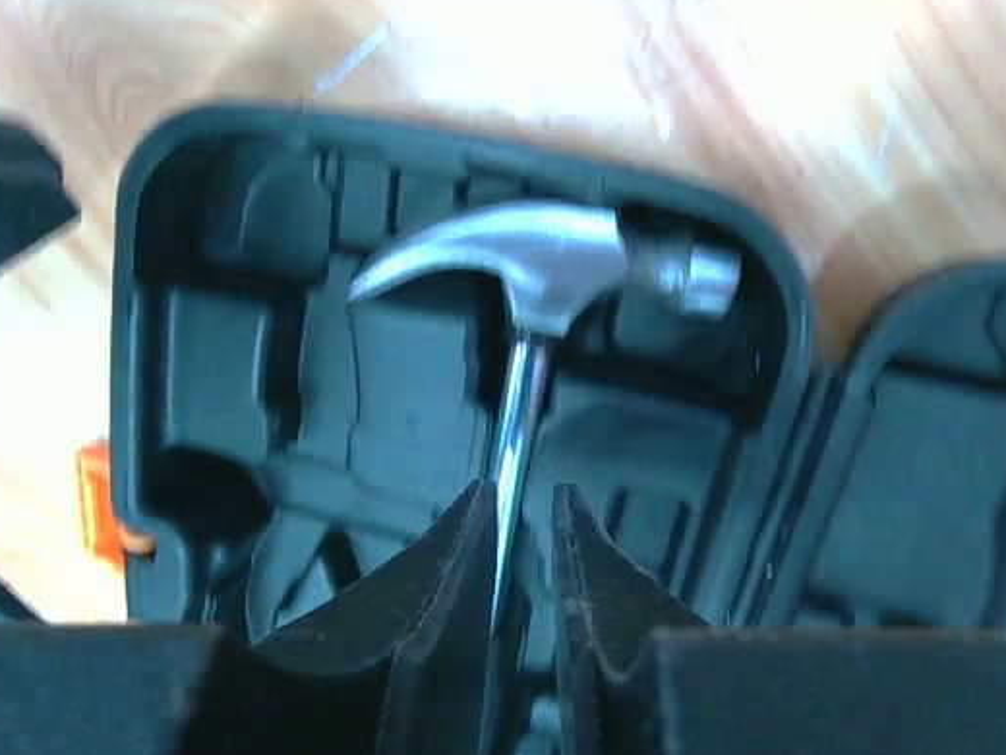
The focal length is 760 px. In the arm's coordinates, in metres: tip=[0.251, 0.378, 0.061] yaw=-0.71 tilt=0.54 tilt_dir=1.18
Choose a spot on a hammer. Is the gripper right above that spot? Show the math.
Hammer: at (558, 254)
Spot straight below the gripper: (540, 466)
Error right in the image ~ 0.004 m
Error up in the image ~ 0.047 m
Image right, in the arm's axes = (cos(yaw), sin(yaw)) = (cos(-0.71), sin(-0.71)) = (0.758, -0.652)
Image up, in the arm's axes = (-sin(yaw), cos(yaw)) = (0.652, 0.758)
Move = error right * image right + error up * image up = 0.004 * (0.758, -0.652) + 0.047 * (0.652, 0.758) = (0.034, 0.033) m
Goal = tip + move = (0.251, 0.378) + (0.034, 0.033) = (0.285, 0.411) m
Distance to move = sqrt(0.034**2 + 0.033**2) = 0.047 m
Lined up (within 0.02 m)? 0.047 >= 0.02, so no
